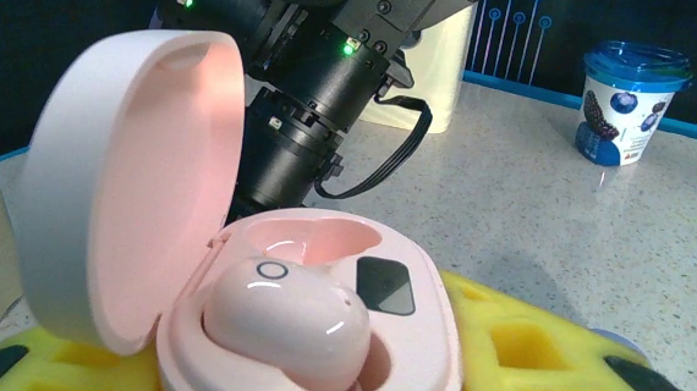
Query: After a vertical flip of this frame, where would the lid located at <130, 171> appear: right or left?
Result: left
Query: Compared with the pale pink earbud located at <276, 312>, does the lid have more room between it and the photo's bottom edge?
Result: yes
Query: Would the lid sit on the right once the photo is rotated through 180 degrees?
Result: yes
